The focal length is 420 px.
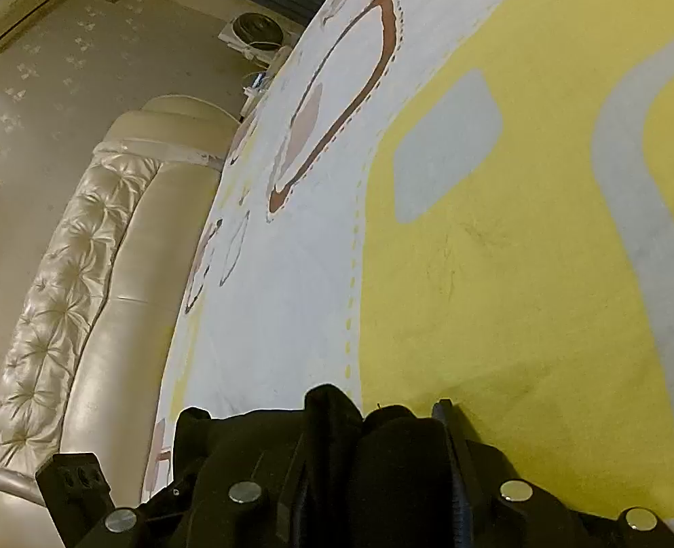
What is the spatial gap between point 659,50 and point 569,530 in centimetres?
11.8

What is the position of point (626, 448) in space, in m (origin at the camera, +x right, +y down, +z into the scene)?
(0.055, 0.033, 0.060)

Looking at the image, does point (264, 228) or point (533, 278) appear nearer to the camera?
point (533, 278)

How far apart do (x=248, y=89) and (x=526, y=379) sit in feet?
6.326

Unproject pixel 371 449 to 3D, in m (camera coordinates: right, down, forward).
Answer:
(0.008, 0.042, 0.094)

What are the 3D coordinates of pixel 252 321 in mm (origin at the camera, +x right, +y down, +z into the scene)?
(-73, 40, 354)

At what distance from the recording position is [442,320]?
0.128 meters

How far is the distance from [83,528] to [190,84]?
235.6cm

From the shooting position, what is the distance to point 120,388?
1.041 metres

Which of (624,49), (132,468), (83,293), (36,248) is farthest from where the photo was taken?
(36,248)

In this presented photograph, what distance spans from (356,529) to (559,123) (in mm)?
121

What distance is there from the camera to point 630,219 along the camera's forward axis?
7.6 centimetres

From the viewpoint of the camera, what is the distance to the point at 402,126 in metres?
0.211

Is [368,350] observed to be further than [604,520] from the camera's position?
Yes

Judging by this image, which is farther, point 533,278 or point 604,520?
point 533,278

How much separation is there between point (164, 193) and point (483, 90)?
1.455 m

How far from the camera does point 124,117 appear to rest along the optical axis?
157.5 centimetres

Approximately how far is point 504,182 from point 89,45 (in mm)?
2812

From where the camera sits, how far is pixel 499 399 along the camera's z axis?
0.095 meters

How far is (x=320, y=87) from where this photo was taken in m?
0.468

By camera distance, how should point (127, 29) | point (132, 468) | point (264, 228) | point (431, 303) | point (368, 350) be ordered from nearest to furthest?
point (431, 303)
point (368, 350)
point (264, 228)
point (132, 468)
point (127, 29)

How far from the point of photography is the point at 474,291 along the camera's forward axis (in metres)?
0.119

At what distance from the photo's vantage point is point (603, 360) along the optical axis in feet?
0.239
